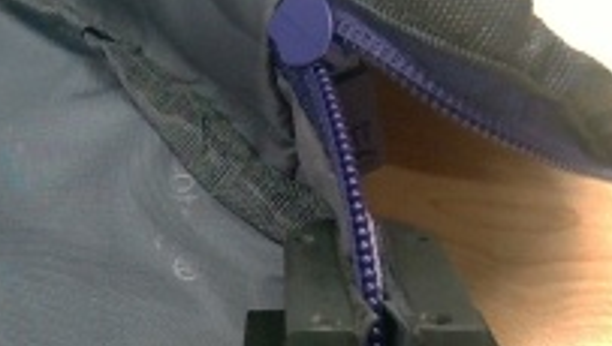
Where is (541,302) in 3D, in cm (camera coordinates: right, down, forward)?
(5.5, 3.0, 15.0)

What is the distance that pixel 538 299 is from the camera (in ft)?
0.494

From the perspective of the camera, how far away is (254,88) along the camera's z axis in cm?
10.9

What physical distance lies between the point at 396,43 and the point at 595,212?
3.96 inches

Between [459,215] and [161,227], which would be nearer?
[161,227]

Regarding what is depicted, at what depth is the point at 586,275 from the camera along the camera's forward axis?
15.3 centimetres

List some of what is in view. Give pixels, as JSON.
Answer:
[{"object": "blue zipper tape", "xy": [354, 185]}]

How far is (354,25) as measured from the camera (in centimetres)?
8.8

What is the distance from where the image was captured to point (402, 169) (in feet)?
0.588

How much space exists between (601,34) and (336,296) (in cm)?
15.7

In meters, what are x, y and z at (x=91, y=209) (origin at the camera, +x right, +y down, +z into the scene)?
(-0.040, 0.007, 0.122)

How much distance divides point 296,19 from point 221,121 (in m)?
0.039

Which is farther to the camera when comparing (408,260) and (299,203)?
(299,203)

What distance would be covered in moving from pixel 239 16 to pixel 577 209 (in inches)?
4.18

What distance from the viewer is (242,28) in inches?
3.98

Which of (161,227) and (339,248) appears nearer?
(339,248)

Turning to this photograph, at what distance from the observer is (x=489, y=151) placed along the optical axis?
17.9cm

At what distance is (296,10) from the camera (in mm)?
90
